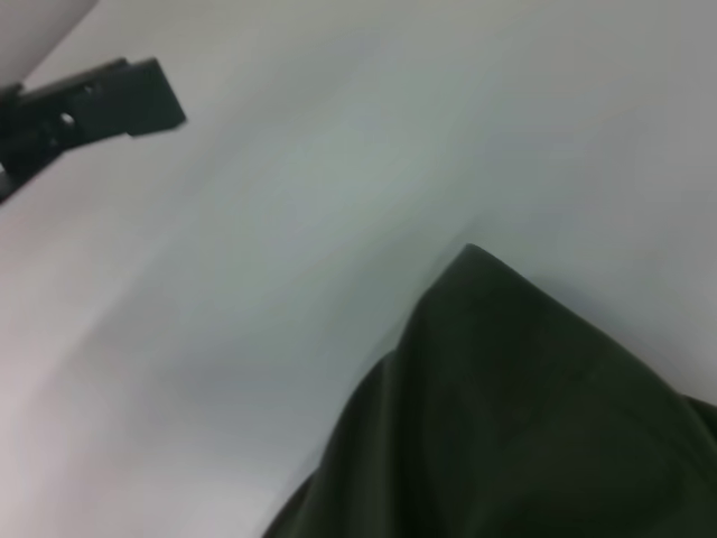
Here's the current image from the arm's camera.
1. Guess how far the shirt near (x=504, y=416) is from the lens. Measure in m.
0.274 metres
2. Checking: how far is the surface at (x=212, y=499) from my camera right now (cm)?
35.9 centimetres
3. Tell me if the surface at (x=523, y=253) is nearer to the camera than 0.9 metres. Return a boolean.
true
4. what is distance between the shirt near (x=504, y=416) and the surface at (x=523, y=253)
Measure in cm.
11.4 centimetres
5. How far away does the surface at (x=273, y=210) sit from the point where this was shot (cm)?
44.3 centimetres
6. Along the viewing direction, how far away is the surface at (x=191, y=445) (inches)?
15.0 inches
